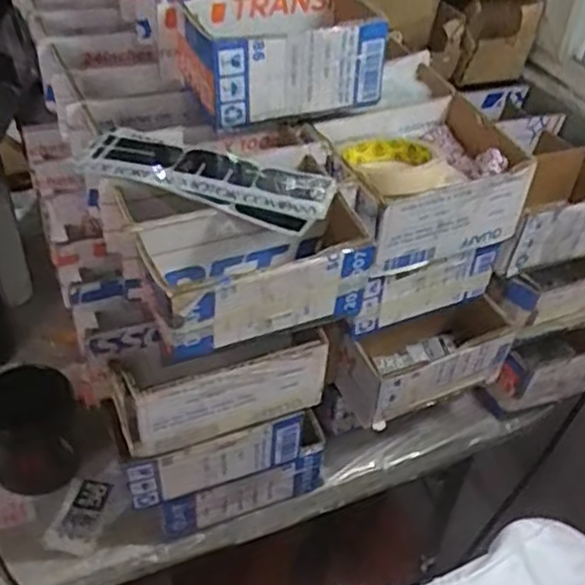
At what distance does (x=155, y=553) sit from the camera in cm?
67.7

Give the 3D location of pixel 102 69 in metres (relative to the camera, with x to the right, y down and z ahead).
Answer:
(-0.183, -0.215, 0.694)

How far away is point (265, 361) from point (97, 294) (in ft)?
0.501

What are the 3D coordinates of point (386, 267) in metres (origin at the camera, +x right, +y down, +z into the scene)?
(0.080, -0.021, 0.603)

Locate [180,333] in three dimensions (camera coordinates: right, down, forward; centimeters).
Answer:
(-7.5, 2.8, 48.1)

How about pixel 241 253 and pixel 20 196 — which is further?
pixel 20 196

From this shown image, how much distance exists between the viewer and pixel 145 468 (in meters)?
0.568

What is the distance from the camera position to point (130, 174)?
52.1 centimetres

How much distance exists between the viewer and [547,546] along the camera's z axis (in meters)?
0.554

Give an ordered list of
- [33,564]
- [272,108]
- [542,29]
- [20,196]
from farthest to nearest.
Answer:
1. [20,196]
2. [542,29]
3. [33,564]
4. [272,108]

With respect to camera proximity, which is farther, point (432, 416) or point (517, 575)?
point (432, 416)

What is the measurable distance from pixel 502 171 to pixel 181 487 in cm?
38.0

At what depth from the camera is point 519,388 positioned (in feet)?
2.534

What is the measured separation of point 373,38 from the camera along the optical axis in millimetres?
584

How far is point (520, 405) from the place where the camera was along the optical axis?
2.583 ft

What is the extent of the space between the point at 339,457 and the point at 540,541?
0.250 m

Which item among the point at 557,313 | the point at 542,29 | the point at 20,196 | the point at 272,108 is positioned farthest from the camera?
the point at 20,196

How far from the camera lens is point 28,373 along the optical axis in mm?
677

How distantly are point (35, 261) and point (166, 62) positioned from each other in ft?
1.243

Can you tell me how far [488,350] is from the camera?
68.4 cm

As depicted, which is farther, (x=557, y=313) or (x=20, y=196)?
(x=20, y=196)

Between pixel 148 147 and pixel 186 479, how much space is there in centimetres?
27.5

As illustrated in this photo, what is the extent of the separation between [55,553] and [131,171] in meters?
0.373
